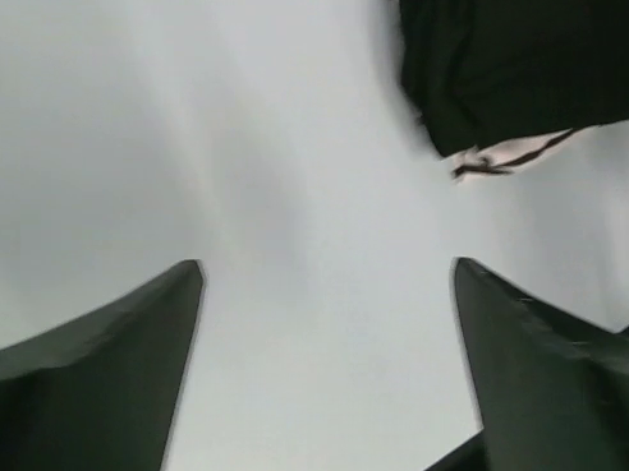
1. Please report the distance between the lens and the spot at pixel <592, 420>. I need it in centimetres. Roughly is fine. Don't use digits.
seven centimetres
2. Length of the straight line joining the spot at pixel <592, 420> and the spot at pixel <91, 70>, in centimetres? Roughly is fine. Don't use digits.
twenty-three centimetres
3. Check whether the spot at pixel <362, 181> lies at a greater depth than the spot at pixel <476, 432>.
no
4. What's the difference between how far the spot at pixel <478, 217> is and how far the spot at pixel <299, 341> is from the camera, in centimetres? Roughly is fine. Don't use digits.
four centimetres
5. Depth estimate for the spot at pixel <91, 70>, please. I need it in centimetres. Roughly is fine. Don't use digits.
twenty-two centimetres
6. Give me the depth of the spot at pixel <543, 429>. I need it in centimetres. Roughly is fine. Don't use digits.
nine centimetres
